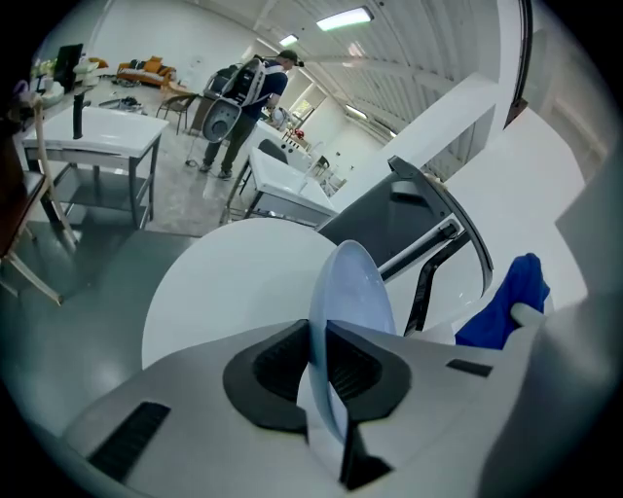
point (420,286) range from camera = 0.452 m
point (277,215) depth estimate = 0.948 m
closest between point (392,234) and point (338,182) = point (392,234)
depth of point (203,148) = 1.640 m
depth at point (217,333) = 0.131 m
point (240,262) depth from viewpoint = 0.199 m
